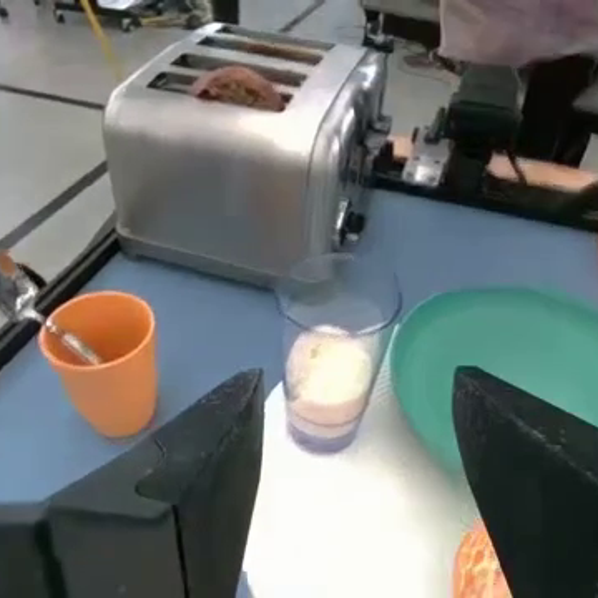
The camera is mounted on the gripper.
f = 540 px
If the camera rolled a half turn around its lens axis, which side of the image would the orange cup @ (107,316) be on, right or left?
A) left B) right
B

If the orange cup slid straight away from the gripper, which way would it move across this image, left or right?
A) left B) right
A

